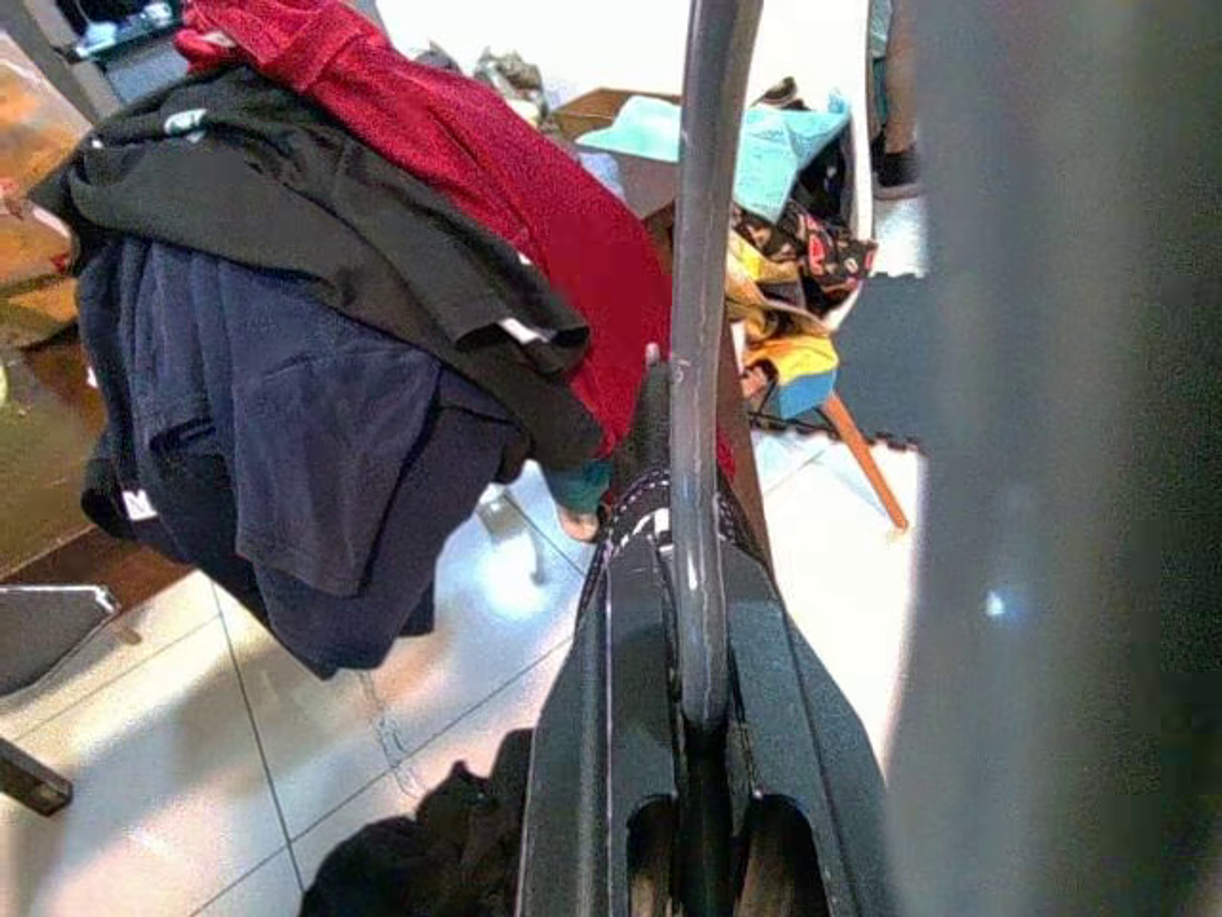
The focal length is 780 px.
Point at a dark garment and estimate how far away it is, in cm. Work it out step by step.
Pixel: (222, 167)
Opposite edges: (93, 134), (583, 348)
Apparent span = √((583 - 93)² + (348 - 134)²) = 535 px
True span ≈ 32.8 cm
Distance from the camera = focal length · true span / apparent span = 780 · 32.8 / 535 = 47.8 cm
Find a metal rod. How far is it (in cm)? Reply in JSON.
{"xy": [711, 677], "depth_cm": 7.3}
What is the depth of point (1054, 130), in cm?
8.0
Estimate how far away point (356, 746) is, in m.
1.136
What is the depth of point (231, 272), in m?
0.442
